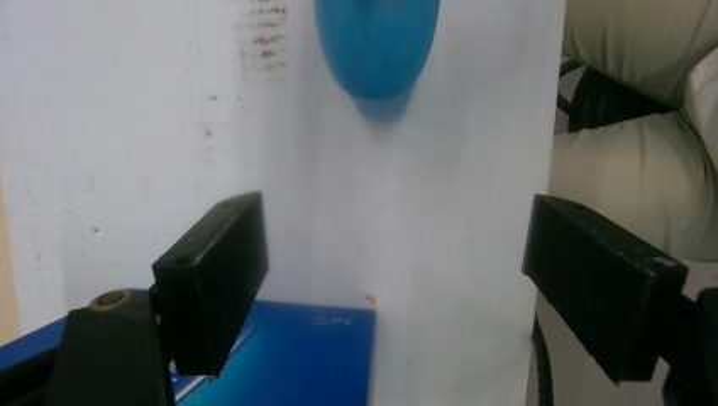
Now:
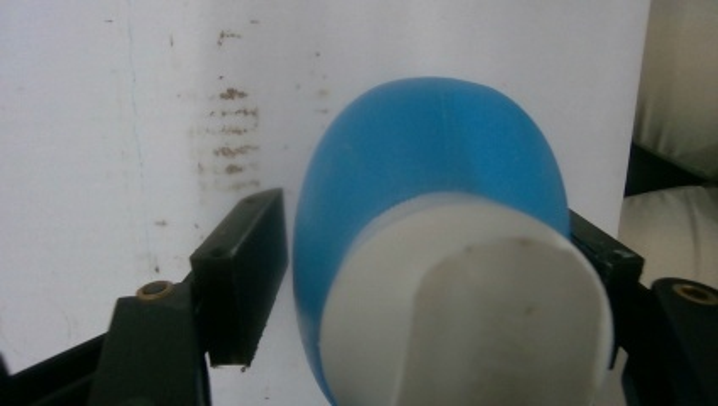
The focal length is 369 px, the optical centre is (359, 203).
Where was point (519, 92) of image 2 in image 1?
out of view
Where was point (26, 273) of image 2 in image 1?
[113, 139]
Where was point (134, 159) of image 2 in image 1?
[195, 48]
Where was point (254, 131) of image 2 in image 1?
[283, 24]
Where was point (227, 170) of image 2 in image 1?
[262, 54]
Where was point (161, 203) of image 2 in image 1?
[214, 82]
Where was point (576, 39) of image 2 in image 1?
out of view
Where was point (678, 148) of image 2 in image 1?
[638, 73]
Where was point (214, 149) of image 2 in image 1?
[253, 39]
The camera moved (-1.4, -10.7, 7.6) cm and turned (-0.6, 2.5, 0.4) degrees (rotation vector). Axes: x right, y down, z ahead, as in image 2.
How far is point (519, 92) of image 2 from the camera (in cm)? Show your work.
Match in image 1: out of view, so can't triangulate
Estimated depth: about 21.3 cm
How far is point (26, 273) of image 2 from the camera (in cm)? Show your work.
Match in image 1: (113, 139)
Lens distortion: small
Without the rotation = (113, 139) rotated by (0.6, -2.5, -0.4) degrees = (88, 135)
Disparity in y = 135 - 273 = -138 px
Pixels from centre = 135 - 203 = -68 px
Depth = (focal length * move down - pixels from centre * move ahead) / disparity = (369 * (-10.7) - (-68) * 7.6) / (-138) = (-3948.3 - (-516.8)) / (-138) = -3431.5 / (-138) = 24.9 cm
